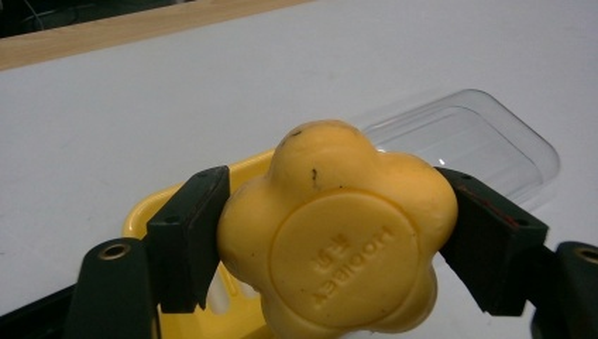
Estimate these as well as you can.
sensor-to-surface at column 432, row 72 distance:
11.4 inches
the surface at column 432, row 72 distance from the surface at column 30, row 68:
14.2 inches
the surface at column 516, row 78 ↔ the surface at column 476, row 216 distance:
11.3 inches
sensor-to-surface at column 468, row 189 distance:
3.2 inches
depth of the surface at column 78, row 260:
6.9 inches
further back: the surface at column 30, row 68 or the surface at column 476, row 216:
the surface at column 30, row 68
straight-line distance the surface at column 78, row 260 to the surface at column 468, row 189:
8.0 inches
